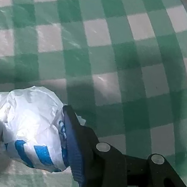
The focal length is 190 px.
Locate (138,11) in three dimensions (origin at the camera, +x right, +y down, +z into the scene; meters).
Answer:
(0.067, -0.103, 0.239)

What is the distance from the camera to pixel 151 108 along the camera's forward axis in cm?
21.7

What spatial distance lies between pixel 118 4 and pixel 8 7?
0.148 m

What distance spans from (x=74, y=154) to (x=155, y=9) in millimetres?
226

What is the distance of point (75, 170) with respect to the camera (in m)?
0.084

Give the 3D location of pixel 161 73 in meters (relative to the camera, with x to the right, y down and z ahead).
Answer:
(0.085, -0.021, 0.225)

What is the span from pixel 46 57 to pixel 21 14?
67mm

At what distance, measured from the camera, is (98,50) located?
22.7 cm

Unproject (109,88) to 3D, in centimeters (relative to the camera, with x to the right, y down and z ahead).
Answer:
(1.8, -0.6, 22.0)

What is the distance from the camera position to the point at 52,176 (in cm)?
19.2

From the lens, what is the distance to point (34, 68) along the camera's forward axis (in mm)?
214

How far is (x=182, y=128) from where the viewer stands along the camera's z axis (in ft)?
0.696

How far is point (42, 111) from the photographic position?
10.9 cm

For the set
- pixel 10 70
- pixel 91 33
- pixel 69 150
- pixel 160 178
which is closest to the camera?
pixel 160 178

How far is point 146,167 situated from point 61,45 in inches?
7.05

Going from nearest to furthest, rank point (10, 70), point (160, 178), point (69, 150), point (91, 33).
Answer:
point (160, 178) → point (69, 150) → point (10, 70) → point (91, 33)

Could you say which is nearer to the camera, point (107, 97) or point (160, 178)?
point (160, 178)

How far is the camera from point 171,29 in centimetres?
23.3

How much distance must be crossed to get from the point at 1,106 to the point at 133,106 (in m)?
0.153

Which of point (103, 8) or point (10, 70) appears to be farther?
point (103, 8)

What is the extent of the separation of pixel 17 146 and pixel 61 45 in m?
0.152

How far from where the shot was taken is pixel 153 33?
23.3cm

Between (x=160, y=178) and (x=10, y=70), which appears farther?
(x=10, y=70)
